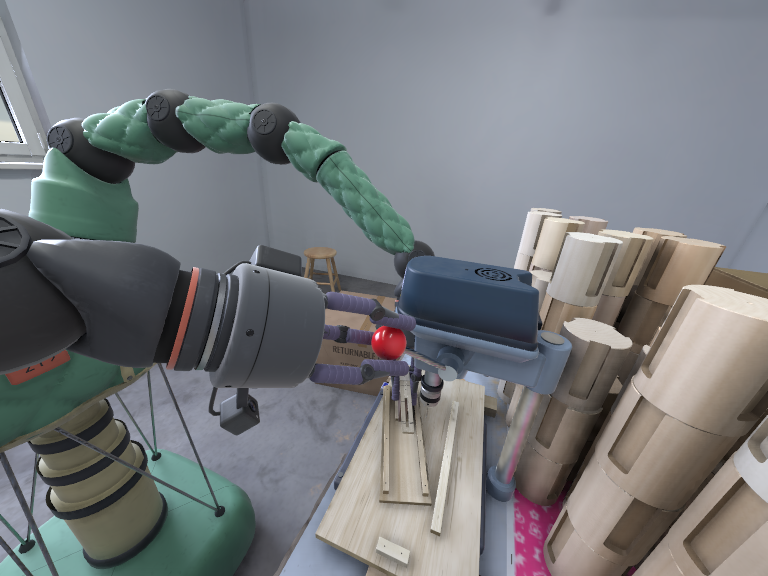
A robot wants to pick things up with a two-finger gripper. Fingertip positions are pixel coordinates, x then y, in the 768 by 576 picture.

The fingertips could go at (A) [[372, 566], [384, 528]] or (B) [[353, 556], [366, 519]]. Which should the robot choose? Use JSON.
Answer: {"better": "A", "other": "misses"}

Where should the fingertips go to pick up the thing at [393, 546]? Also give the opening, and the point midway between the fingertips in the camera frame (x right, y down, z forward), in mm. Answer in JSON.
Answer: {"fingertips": [[387, 572], [397, 536]], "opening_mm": 36, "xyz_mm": [10, 316, 328]}

